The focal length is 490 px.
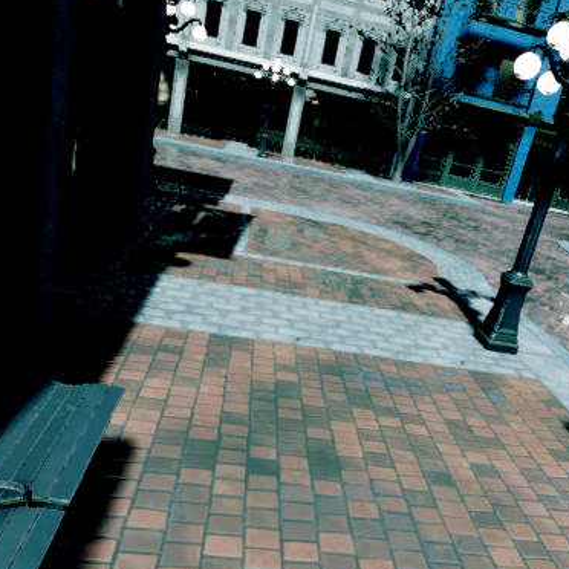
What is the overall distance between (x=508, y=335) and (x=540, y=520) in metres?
2.62

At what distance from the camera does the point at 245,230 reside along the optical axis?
27.0 ft

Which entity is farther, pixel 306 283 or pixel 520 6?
pixel 520 6

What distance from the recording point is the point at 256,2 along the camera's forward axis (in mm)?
19371

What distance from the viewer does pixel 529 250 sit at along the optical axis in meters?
5.09

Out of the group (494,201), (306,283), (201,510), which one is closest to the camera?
(201,510)

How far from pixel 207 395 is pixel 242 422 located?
379 mm

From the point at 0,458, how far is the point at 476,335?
16.0 ft

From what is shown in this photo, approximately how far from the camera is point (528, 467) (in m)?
3.58

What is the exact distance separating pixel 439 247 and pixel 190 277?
21.8ft

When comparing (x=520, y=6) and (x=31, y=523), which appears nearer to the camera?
(x=31, y=523)

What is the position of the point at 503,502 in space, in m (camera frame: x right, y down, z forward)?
(1.44, 1.41, 3.19)

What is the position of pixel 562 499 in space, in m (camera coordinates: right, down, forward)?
(1.91, 1.46, 3.32)

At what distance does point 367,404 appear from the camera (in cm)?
399

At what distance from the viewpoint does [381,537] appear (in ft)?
9.12

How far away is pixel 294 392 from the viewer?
3967 millimetres

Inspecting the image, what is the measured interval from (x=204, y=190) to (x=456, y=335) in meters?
6.74

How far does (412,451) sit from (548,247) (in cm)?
1217

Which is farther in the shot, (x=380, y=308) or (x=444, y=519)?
(x=380, y=308)

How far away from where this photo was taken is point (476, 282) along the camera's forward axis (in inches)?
311

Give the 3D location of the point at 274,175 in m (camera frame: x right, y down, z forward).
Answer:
(-0.28, -3.65, 16.00)

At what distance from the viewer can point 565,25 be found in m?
4.27

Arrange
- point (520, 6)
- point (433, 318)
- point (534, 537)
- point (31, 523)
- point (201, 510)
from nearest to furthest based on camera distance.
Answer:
1. point (31, 523)
2. point (201, 510)
3. point (534, 537)
4. point (433, 318)
5. point (520, 6)
